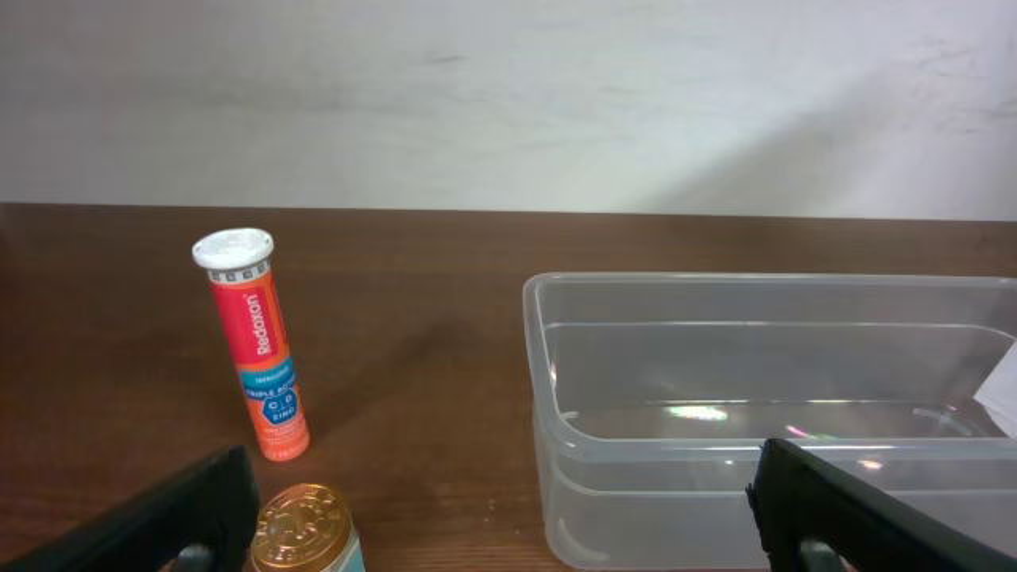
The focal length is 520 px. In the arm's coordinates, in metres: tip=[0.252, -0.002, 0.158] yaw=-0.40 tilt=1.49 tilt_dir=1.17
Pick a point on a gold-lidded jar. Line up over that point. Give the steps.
Gold-lidded jar: at (305, 534)
Where the gripper would land: below the picture
Offset right in the picture ≈ -0.077 m
Offset up in the picture ≈ 0.062 m
Picture right, in the arm's axes = (cos(yaw), sin(yaw)) = (cos(-0.40), sin(-0.40)) = (0.921, -0.389)
Picture up, in the arm's axes = (-sin(yaw), cos(yaw)) = (0.389, 0.921)
Move = offset right · picture right + offset up · picture up = -0.077 · (0.921, -0.389) + 0.062 · (0.389, 0.921) = (-0.047, 0.087) m
Target = tip + move = (0.252, -0.002) + (-0.047, 0.087) = (0.205, 0.085) m
Distance to move = √((-0.047)² + 0.087²) = 0.099 m
Lined up already (within 0.02 m)? 0.099 ≥ 0.02, so no
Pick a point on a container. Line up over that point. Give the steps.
Container: at (231, 253)
Where the gripper would land: below the picture
Offset right in the picture ≈ -0.127 m
Offset up in the picture ≈ 0.145 m
Picture right, in the arm's axes = (cos(yaw), sin(yaw)) = (cos(-0.40), sin(-0.40)) = (0.921, -0.389)
Picture up, in the arm's axes = (-sin(yaw), cos(yaw)) = (0.389, 0.921)
Move = offset right · picture right + offset up · picture up = -0.127 · (0.921, -0.389) + 0.145 · (0.389, 0.921) = (-0.061, 0.183) m
Target = tip + move = (0.252, -0.002) + (-0.061, 0.183) = (0.191, 0.181) m
Distance to move = √((-0.061)² + 0.183²) = 0.193 m
Lined up already (within 0.02 m)? 0.193 ≥ 0.02, so no
